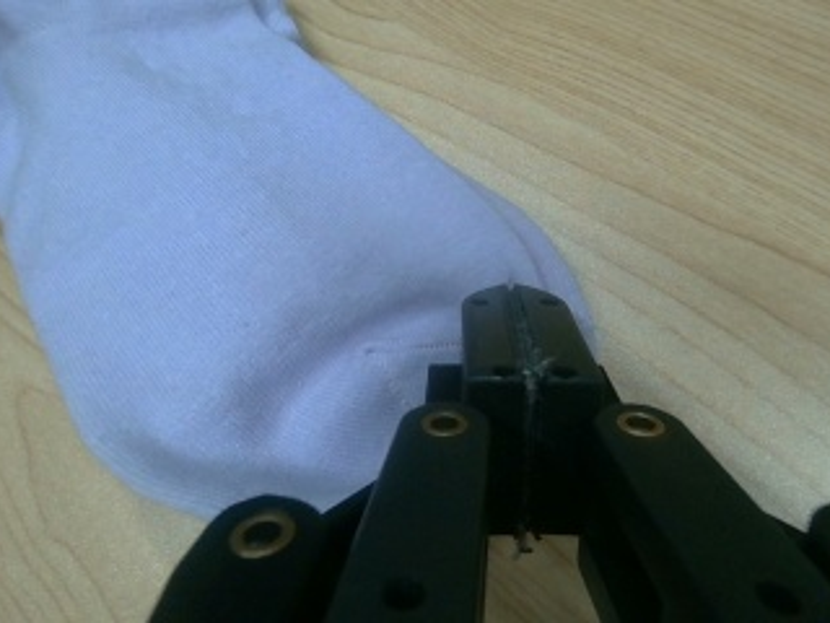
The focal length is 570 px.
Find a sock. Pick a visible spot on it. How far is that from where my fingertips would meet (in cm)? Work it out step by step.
Where the fingertips would meet: pixel (497, 344), depth ≈ 11.2 cm
Sock: pixel (252, 245), depth ≈ 9.6 cm
Ahead = object depth - fingertip depth = 9.6 - 11.2 = -1.6 cm
Right of the fingertips ≈ -4.3 cm
Down from the fingertips ≈ -1.8 cm
Straight-line distance = sqrt(ahead^2 + right^2 + down^2) = sqrt((-1.6)^2 + (-4.3)^2 + (-1.8)^2) = 4.9 cm
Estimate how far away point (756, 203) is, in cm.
12.4
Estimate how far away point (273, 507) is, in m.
0.061
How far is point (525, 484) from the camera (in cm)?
7.7
